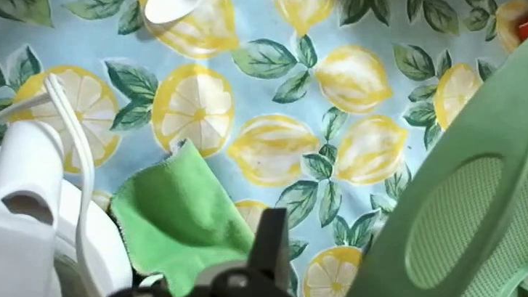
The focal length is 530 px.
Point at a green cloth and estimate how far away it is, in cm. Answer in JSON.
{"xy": [186, 232], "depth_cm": 42.9}
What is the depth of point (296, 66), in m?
0.48
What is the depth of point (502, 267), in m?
0.31
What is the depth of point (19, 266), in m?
0.13
